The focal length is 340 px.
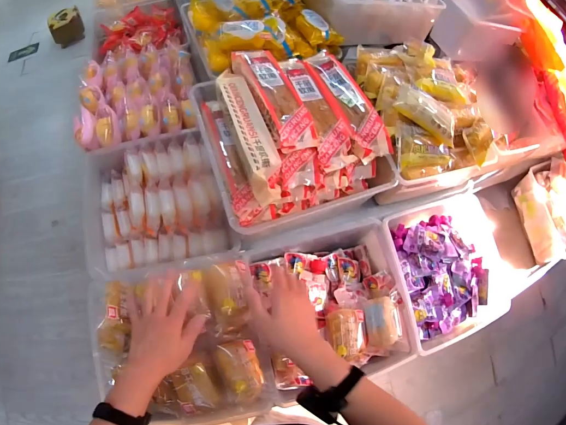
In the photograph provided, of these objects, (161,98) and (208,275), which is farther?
(161,98)

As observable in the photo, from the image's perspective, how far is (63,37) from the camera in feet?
5.752

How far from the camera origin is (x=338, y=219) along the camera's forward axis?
0.676 meters

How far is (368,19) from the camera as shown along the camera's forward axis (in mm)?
620

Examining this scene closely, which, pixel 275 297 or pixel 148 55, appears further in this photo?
pixel 148 55

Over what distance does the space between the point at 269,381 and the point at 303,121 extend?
1.441ft

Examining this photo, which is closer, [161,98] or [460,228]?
[161,98]

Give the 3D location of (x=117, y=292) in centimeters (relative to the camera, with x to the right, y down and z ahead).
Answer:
(-27.3, 14.1, 50.6)

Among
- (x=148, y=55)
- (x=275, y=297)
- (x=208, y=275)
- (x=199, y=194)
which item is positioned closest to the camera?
(x=275, y=297)

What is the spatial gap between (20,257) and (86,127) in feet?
3.948

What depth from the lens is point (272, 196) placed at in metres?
0.482

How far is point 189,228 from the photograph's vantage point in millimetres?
687

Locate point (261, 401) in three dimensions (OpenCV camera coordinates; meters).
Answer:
(-0.023, 0.343, 0.543)

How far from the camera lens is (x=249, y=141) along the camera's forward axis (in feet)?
1.562

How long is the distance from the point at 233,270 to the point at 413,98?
0.437m

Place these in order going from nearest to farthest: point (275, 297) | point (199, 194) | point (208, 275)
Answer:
point (275, 297), point (208, 275), point (199, 194)

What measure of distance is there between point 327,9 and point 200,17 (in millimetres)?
281

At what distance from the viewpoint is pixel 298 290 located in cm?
50.7

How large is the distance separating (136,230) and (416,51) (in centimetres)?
70.8

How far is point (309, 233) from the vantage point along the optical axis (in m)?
0.674

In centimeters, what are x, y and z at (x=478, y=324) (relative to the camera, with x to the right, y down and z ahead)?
(48.8, 27.0, 68.4)

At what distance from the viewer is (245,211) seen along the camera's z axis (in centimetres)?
52.6

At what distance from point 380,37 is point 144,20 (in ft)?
2.487
